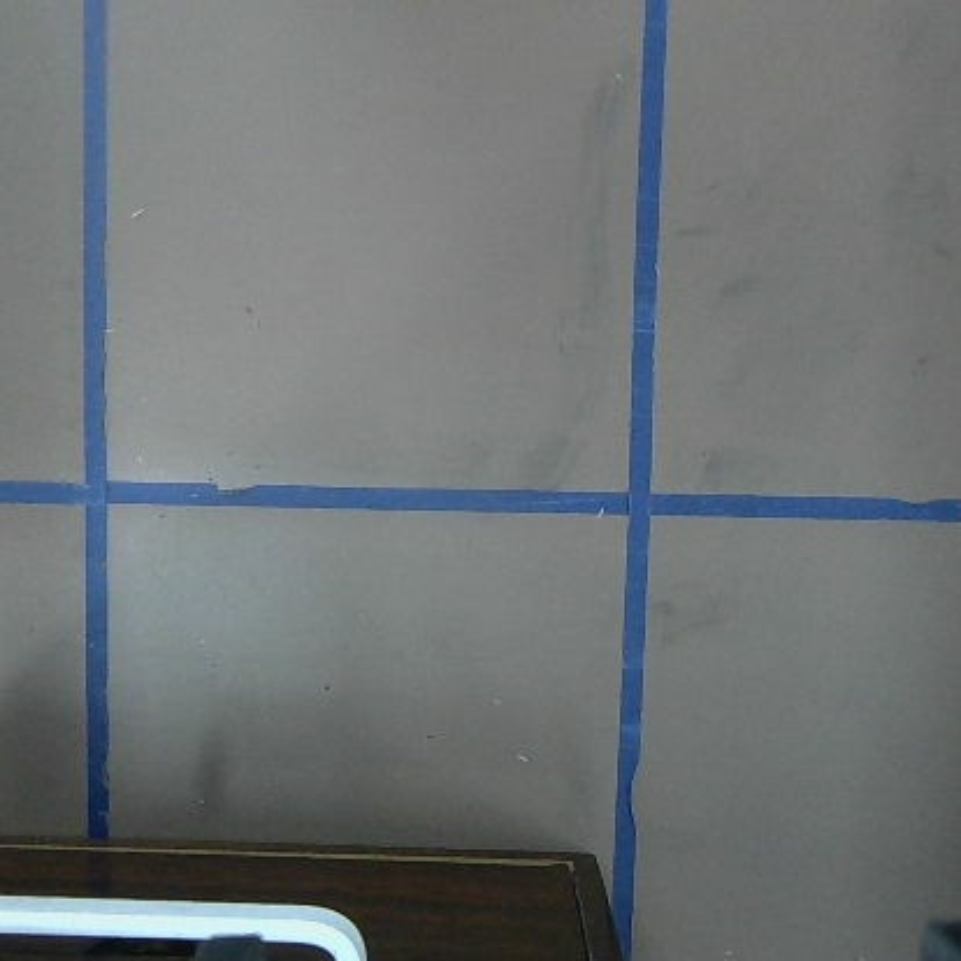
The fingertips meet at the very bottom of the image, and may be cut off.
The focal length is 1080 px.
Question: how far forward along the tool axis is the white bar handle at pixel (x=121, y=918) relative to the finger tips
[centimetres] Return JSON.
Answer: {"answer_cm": 16.3}

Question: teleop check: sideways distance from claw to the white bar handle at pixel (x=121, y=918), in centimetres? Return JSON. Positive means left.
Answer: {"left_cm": 13.2}

